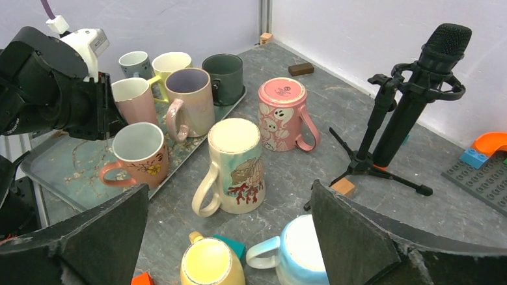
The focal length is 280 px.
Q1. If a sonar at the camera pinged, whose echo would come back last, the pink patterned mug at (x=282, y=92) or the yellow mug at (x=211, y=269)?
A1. the pink patterned mug

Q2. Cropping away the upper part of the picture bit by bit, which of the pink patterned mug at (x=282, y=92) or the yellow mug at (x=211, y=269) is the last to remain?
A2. the yellow mug

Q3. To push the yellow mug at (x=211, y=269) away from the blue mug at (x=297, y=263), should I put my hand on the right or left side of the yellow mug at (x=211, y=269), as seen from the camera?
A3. right

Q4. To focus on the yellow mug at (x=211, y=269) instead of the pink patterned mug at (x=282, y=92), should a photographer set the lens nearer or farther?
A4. nearer

